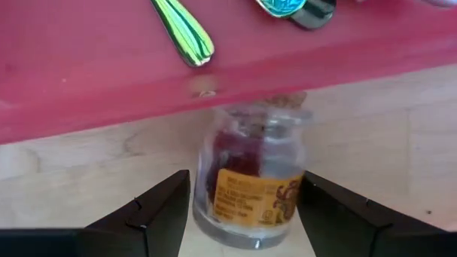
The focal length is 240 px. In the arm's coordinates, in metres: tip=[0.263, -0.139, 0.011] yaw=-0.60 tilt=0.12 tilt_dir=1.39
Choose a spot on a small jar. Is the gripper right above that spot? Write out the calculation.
Small jar: pixel (250, 185)
Spot straight below the gripper: (240, 179)
Offset right in the picture ≈ 0.002 m
Offset up in the picture ≈ 0.009 m (as if seen from straight overhead; perspective puts the point's pixel below the landing spot)
Picture right, in the arm's axes = (cos(yaw), sin(yaw)) = (cos(-0.60), sin(-0.60)) = (0.825, -0.565)
Picture up, in the arm's axes = (-sin(yaw), cos(yaw)) = (0.565, 0.825)
Move = offset right · picture right + offset up · picture up = 0.002 · (0.825, -0.565) + 0.009 · (0.565, 0.825) = (0.007, 0.006) m
New position = tip + move = (0.263, -0.139) + (0.007, 0.006) = (0.270, -0.133) m
Distance to move = √(0.007² + 0.006²) = 0.009 m
Lined up (within 0.02 m)? 0.009 < 0.02, so yes
